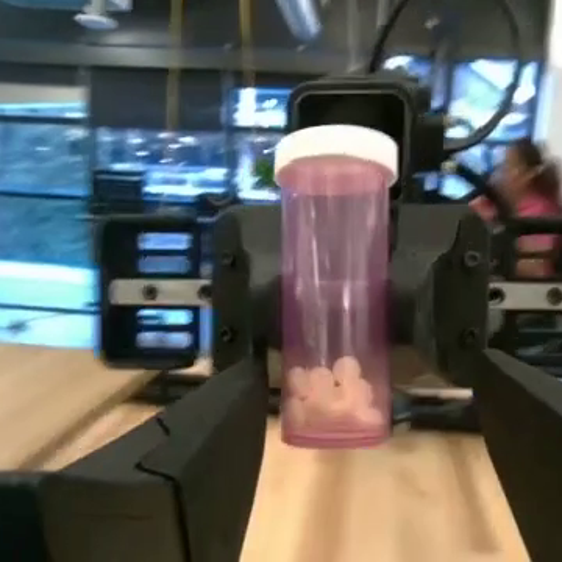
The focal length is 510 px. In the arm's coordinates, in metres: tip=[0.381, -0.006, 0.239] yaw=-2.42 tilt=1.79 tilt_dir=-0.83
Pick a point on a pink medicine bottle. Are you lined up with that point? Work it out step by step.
Pink medicine bottle: at (334, 297)
Spot straight below the gripper: (370, 374)
Offset right in the image ≈ -0.009 m
Offset up in the image ≈ -0.012 m, ignoring height (the point only appears above the landing spot because of the viewpoint)
Image right, in the arm's axes = (cos(yaw), sin(yaw)) = (cos(-2.42), sin(-2.42)) = (-0.751, -0.661)
Image up, in the arm's axes = (-sin(yaw), cos(yaw)) = (0.661, -0.751)
Move = offset right × image right + offset up × image up = -0.009 × (-0.751, -0.661) + (-0.012) × (0.661, -0.751) = (-0.001, 0.015) m
New position = tip + move = (0.381, -0.006) + (-0.001, 0.015) = (0.380, 0.009) m
Distance to move = √((-0.001)² + 0.015²) = 0.015 m
Lined up (within 0.02 m)? 0.015 < 0.02, so yes
